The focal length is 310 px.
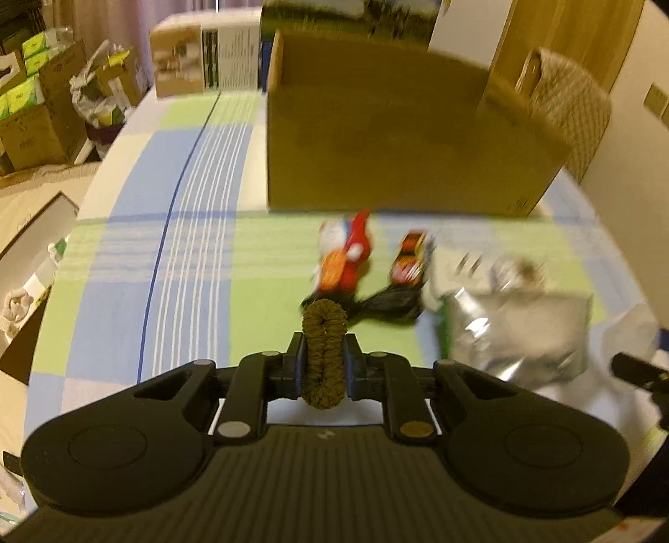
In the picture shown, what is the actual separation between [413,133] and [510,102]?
250mm

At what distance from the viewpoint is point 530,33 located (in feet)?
1.602

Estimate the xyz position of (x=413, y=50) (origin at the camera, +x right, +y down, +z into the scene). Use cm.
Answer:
(12.4, -30.3, 35.3)

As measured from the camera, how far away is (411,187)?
297 millimetres

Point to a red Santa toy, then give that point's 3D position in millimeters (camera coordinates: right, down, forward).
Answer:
(345, 256), at (15, -6, 235)

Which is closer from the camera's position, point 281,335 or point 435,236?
point 281,335

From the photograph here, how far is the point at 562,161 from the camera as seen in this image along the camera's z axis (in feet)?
0.894

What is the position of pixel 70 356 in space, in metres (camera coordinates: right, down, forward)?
(-0.215, 0.077, 0.190)

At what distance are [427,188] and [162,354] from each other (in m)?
0.286

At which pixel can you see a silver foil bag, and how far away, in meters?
(519, 334), 0.199 meters

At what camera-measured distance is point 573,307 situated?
0.224 meters

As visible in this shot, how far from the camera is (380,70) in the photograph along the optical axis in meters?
0.380

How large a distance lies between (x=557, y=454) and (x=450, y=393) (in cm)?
3.8

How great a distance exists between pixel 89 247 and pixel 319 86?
363 millimetres

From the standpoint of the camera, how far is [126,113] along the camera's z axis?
78.8 cm

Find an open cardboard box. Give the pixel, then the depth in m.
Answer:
(397, 141), 0.249 m

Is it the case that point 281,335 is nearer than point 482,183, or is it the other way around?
point 281,335

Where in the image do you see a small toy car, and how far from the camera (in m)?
(412, 258), 0.264 m

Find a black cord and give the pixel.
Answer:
(389, 305)

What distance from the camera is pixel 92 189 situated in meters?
0.299

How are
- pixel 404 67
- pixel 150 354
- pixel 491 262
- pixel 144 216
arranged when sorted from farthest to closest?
pixel 404 67, pixel 491 262, pixel 144 216, pixel 150 354

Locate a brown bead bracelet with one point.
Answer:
[324,334]

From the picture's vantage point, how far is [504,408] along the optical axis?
0.200 ft
